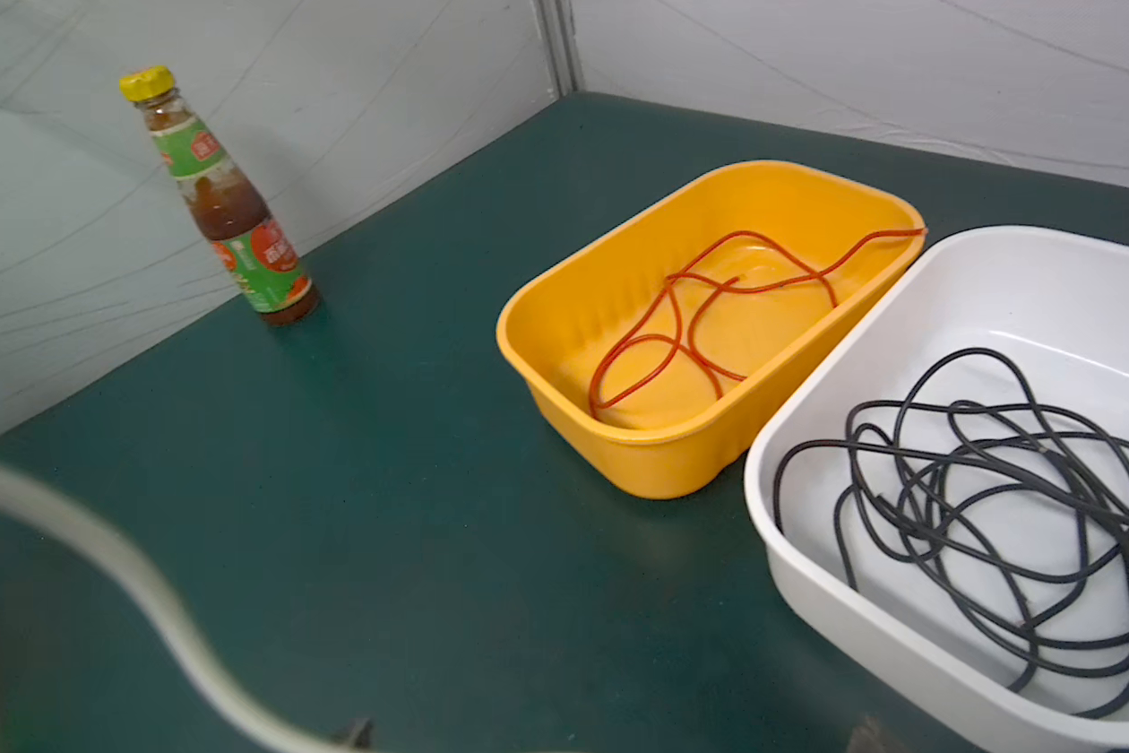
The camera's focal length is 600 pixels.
**Question:** Camera distance of the yellow tray (meters)? No need to be exact. Format: JSON
**Answer:** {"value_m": 0.28}

**Question:** Camera distance of the sauce bottle (meters)? No need to be exact. Format: JSON
**Answer:** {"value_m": 0.46}

**Question:** how wide is the sauce bottle, more than 0.03 m? Format: JSON
**Answer:** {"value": true}

